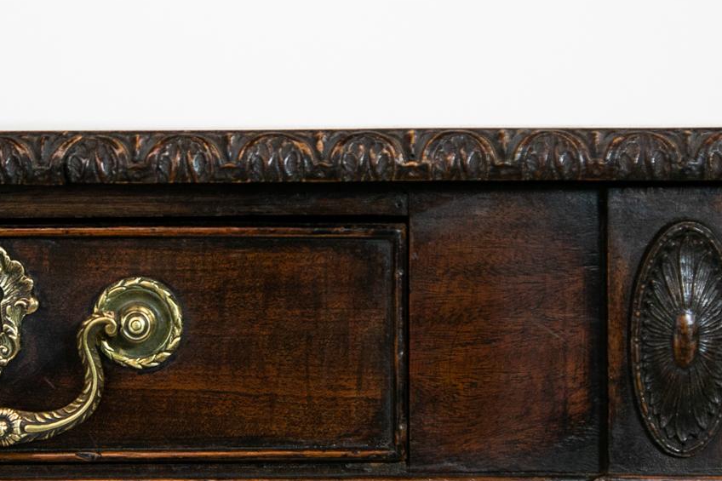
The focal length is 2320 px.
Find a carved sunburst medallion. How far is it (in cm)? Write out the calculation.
Position in the image: (683, 340)
Endpoints: (680, 455), (686, 221)
Size in the image = sqrt((686 - 680)^2 + (455 - 221)^2) = 234 px
True size ≈ 8.0 cm
Distance from the camera = focal length * true size / size in the image = 2320 * 8.0 / 234 = 79.3 cm
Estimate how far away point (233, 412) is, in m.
0.81
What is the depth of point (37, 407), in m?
0.82
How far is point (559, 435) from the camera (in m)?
0.81
